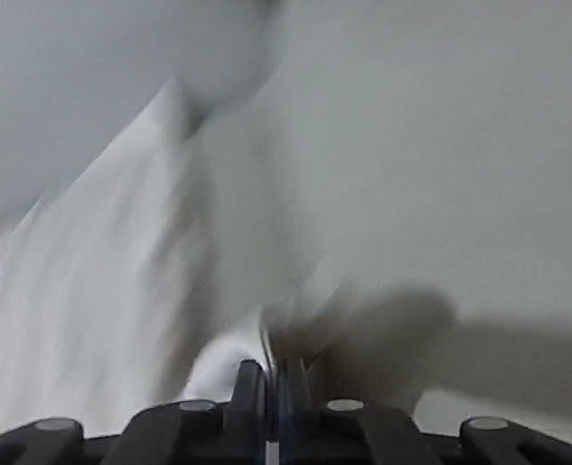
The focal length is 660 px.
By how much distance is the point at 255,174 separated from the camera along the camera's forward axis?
41.0 cm

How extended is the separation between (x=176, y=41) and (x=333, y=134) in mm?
212

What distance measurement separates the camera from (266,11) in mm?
477

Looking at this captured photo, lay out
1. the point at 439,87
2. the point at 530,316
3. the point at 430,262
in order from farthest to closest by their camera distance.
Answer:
the point at 439,87 > the point at 430,262 > the point at 530,316

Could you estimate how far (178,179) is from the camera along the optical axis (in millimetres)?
424

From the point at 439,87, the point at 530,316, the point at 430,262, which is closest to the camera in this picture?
the point at 530,316

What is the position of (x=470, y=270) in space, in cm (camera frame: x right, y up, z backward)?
(5.9, -1.2, -20.7)

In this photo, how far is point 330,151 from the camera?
1.081 feet

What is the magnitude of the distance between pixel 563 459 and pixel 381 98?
241 millimetres

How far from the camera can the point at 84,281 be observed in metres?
0.40

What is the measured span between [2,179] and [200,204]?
9.48 inches

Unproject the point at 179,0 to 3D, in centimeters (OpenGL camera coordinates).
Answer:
(-8.1, 17.7, -47.7)

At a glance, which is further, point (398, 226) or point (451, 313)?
point (398, 226)

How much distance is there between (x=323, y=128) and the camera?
13.70 inches

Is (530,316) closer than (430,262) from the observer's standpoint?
Yes

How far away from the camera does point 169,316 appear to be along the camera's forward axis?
13.13 inches

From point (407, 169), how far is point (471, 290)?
0.241 ft

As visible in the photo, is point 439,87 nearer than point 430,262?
No

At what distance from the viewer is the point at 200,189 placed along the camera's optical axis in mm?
413

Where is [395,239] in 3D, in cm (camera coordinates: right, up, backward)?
(4.1, -0.3, -24.8)

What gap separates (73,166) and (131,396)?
279mm

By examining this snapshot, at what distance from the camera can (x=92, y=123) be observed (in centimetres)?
51.4

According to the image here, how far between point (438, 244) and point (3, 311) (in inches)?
12.90
